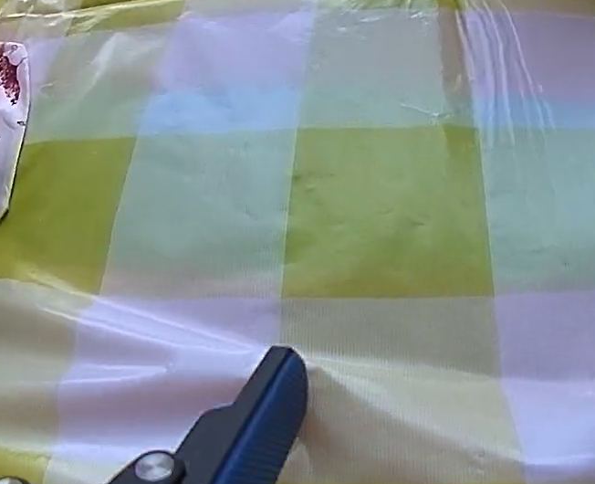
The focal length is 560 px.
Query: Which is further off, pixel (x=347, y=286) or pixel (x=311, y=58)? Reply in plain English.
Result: Of the two, pixel (x=347, y=286) and pixel (x=311, y=58), the farther is pixel (x=311, y=58).
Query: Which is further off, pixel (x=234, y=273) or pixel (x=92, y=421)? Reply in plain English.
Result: Of the two, pixel (x=234, y=273) and pixel (x=92, y=421), the farther is pixel (x=234, y=273).
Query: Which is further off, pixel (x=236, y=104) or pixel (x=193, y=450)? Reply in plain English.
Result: Of the two, pixel (x=236, y=104) and pixel (x=193, y=450), the farther is pixel (x=236, y=104).
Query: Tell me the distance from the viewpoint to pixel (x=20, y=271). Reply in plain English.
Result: The z-distance from the camera to pixel (x=20, y=271) is 16.4 cm.
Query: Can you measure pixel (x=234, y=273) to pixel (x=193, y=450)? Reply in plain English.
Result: The actual distance between pixel (x=234, y=273) and pixel (x=193, y=450) is close to 7.0 cm.
